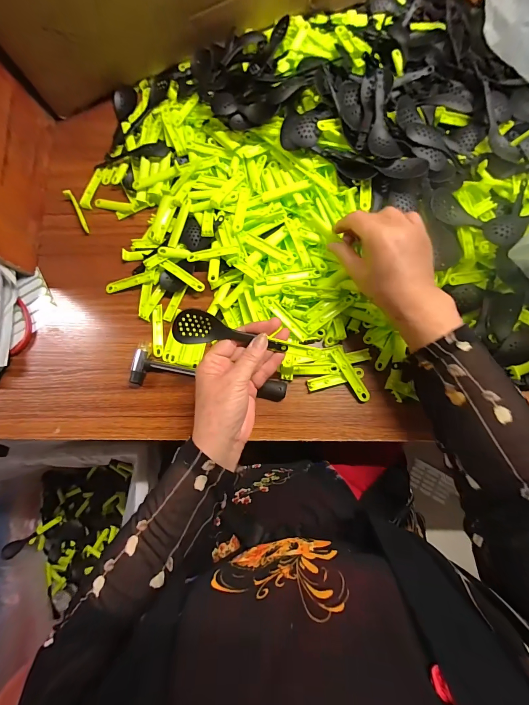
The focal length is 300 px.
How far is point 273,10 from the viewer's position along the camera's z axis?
465 millimetres

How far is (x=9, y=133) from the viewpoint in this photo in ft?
1.322

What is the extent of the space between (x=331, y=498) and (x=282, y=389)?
0.159 metres

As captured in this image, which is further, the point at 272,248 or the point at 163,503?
the point at 272,248

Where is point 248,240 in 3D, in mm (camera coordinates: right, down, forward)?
(-22, -156, 412)

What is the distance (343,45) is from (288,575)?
66.7 cm

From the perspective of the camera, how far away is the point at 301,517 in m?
0.382

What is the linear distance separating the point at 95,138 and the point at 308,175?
16.47 inches

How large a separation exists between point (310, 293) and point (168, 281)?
0.203 m

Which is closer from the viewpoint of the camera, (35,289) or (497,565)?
(497,565)

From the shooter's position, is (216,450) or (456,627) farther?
(216,450)

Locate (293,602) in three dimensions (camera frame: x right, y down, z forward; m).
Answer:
(0.021, 0.186, 0.233)

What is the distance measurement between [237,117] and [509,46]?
36.8cm

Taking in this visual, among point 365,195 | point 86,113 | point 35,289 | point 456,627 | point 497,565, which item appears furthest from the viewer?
point 86,113

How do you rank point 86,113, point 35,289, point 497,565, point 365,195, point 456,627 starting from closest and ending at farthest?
point 456,627 < point 497,565 < point 365,195 < point 35,289 < point 86,113

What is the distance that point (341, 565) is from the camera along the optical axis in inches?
10.91

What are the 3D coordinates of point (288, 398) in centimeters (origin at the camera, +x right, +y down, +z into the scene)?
(3.1, 6.1, 40.5)

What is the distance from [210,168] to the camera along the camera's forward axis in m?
0.448

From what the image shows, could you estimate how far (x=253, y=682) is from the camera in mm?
198

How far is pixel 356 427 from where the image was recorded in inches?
15.59

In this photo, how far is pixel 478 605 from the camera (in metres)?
0.225

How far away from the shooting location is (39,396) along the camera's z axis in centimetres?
40.6

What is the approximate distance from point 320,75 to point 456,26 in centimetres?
35.5
